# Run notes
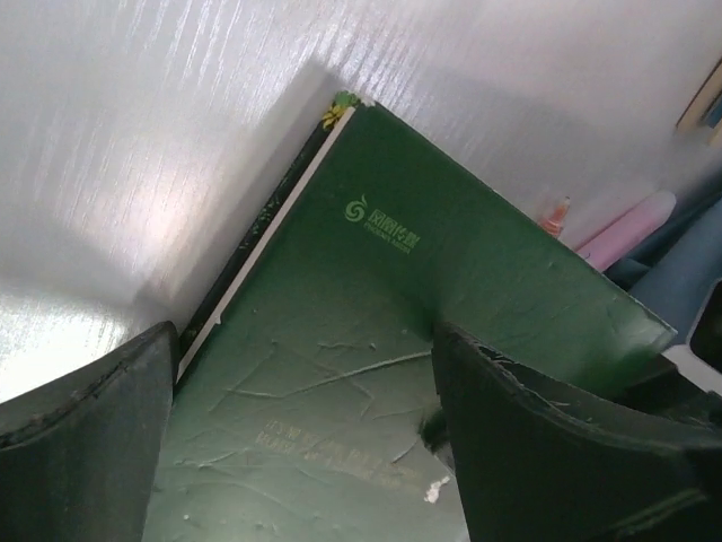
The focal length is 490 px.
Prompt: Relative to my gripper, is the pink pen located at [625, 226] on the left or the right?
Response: Right

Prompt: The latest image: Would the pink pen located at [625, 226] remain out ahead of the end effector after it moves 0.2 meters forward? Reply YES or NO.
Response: NO

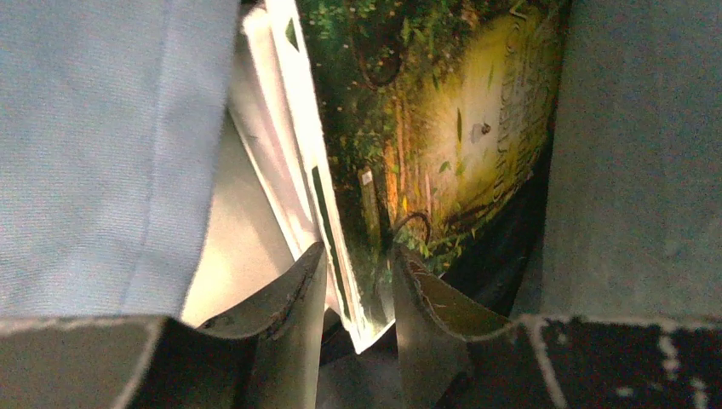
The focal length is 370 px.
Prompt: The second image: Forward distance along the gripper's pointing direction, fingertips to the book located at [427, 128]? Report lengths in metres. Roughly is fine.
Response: Approx. 0.04 meters

